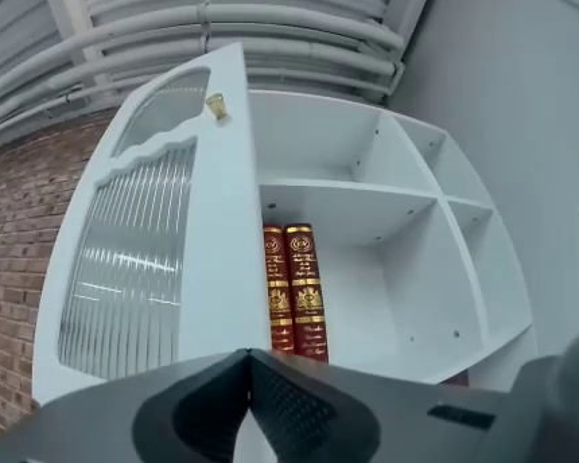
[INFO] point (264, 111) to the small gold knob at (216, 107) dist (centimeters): 36.6
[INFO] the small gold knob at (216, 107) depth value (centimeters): 18.7
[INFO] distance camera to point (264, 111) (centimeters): 50.1
